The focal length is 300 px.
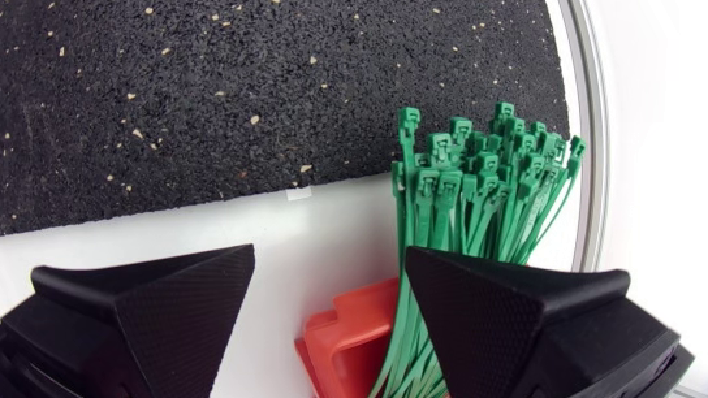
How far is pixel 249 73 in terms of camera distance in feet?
0.453

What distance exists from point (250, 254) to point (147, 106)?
95 mm

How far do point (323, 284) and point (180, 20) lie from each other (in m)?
0.182

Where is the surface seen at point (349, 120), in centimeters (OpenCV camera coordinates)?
(-0.2, -4.5, 16.5)

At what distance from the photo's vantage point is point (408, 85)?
17.7 centimetres

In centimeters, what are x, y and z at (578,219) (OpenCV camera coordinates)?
(33.2, 3.7, 34.5)

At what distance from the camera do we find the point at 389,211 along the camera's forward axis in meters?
0.197

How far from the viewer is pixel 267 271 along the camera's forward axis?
0.172 metres

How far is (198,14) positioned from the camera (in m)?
0.119

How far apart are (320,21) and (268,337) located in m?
0.204

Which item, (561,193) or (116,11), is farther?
(561,193)

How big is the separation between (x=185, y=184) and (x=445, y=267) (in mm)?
127

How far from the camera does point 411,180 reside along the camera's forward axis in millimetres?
114

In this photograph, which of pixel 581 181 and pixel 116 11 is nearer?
pixel 116 11

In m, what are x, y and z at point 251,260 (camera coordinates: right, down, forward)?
(-0.040, 0.025, 0.110)

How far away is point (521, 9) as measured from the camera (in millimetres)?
218

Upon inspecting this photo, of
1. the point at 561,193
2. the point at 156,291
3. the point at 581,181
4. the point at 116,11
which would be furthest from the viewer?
the point at 581,181

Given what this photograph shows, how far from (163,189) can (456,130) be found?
143 mm

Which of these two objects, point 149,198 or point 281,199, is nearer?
point 149,198

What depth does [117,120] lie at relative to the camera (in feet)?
0.371

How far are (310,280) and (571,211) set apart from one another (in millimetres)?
361

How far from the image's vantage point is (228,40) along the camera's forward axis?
0.426 ft

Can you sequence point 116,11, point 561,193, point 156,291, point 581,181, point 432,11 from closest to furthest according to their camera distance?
point 156,291 → point 116,11 → point 432,11 → point 561,193 → point 581,181
